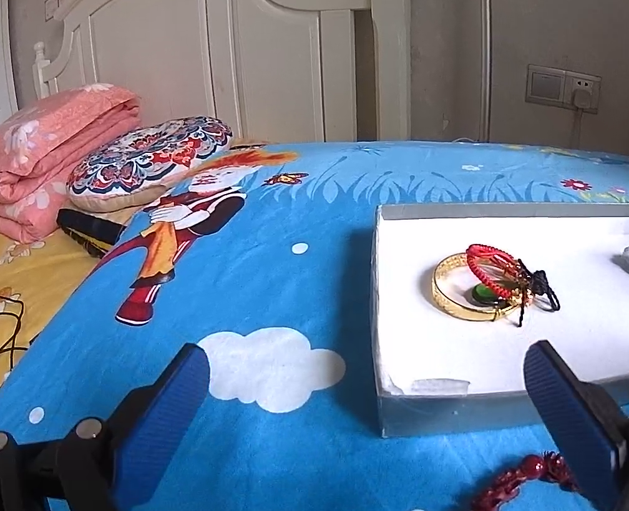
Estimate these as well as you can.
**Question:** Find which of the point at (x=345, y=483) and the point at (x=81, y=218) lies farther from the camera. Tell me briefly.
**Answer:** Probably the point at (x=81, y=218).

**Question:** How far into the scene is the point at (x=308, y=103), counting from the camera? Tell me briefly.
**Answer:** Its depth is about 883 mm.

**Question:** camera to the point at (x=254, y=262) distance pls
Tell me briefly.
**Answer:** Roughly 295 mm from the viewpoint.

